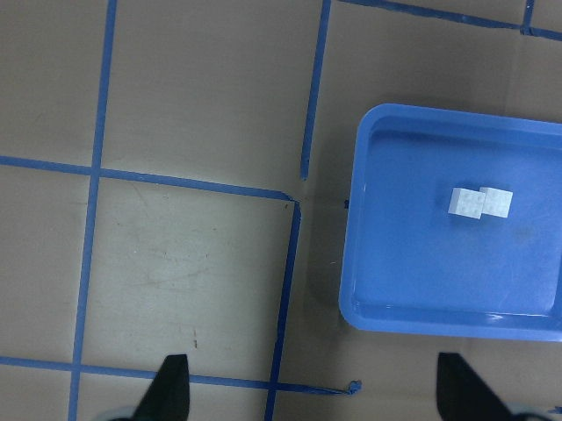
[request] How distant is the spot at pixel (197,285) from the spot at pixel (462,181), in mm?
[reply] It comes to 336 mm.
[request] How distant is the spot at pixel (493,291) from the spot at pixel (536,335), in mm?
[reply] It comes to 64 mm.
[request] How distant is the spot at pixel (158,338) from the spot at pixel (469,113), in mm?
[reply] It comes to 437 mm.
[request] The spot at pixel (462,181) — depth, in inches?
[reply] Its depth is about 19.2 in.
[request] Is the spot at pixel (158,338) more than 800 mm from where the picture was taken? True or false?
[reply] false
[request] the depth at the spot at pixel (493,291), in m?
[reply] Estimated at 0.500 m.
